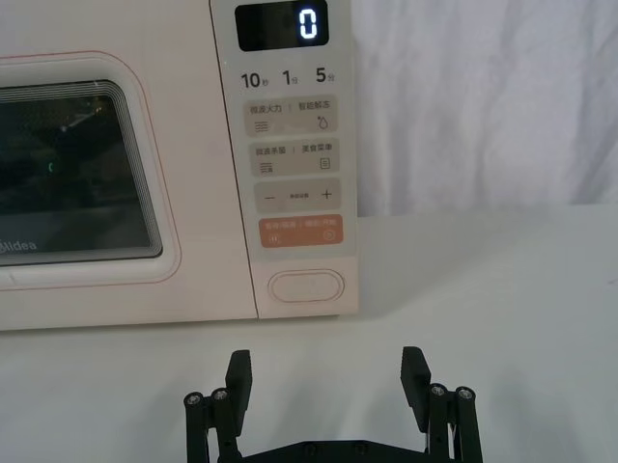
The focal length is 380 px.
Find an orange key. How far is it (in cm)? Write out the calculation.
Pixel: (301, 232)
Edges: (260, 233), (342, 228)
Size in pixels = sqrt((342 - 260)^2 + (233 - 228)^2) = 82 px
Actual size ≈ 5.9 cm
Depth = focal length * actual size / size in pixels = 380 * 5.9 / 82 = 27.3 cm
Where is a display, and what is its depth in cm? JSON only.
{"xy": [307, 24], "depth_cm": 21.7}
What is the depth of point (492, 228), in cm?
46.0
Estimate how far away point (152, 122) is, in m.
0.243
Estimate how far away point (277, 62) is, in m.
0.226
